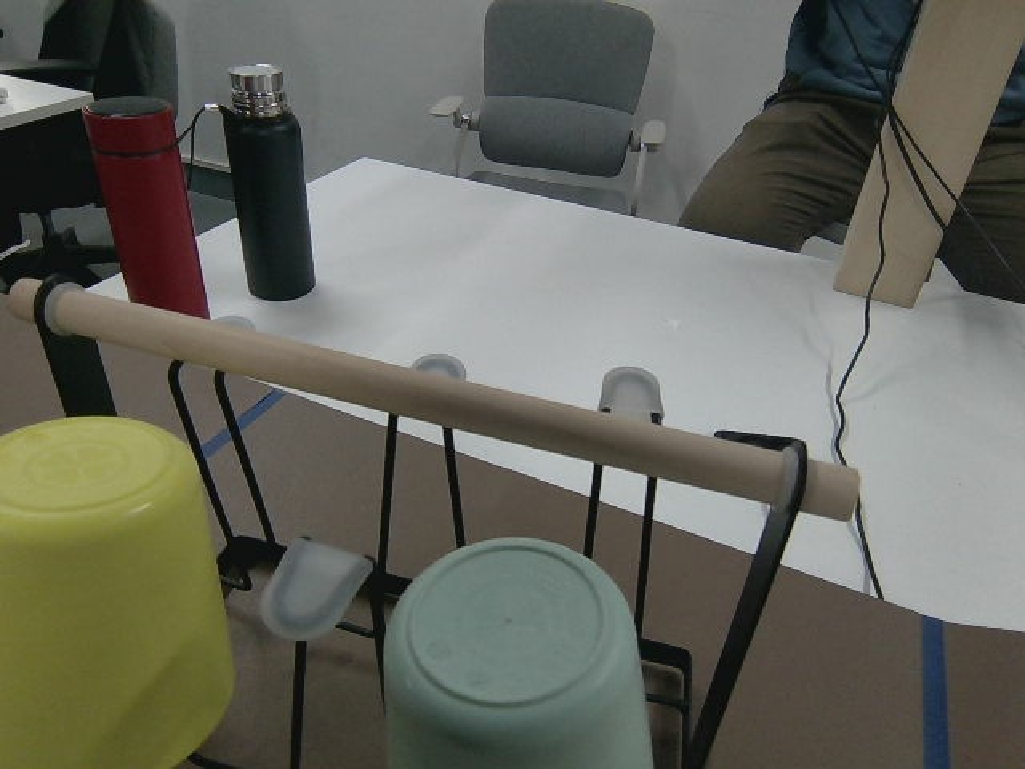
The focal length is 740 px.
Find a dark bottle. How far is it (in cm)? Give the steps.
Location: (261, 127)
Edge pixels: (252, 65), (287, 298)
Span in the image = √((287 - 252)² + (298 - 65)²) = 236 px
True span ≈ 22.9 cm
Distance from the camera = focal length × true span / span in the image = 740 × 22.9 / 236 = 71.8 cm
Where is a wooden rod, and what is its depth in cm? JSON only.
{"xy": [663, 452], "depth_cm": 19.0}
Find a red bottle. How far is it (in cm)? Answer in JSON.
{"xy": [130, 128], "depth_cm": 56.1}
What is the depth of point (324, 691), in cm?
31.6
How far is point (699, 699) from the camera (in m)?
0.33
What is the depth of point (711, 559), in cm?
39.6
